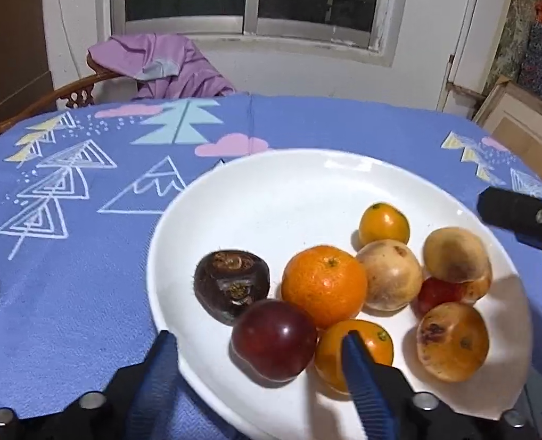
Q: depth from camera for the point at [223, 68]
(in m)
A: 1.168
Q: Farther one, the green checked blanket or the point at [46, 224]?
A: No green checked blanket in this image.
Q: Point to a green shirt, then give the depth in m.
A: Not in frame.
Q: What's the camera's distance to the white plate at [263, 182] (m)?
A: 0.265
